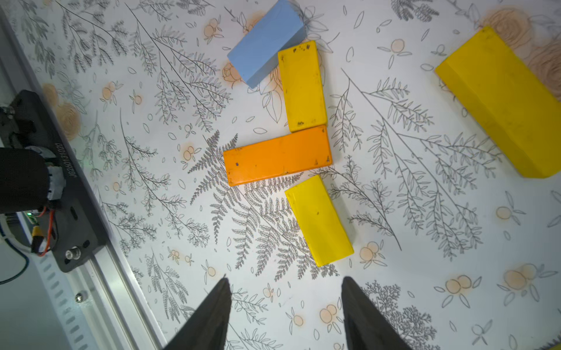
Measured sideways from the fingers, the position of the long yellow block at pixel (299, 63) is one centimetre right.
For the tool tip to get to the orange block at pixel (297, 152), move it one centimetre right, four centimetres up and eight centimetres forward.
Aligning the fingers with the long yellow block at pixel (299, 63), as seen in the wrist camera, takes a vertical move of nine centimetres up.
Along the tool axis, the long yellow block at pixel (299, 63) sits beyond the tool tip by eleven centimetres.
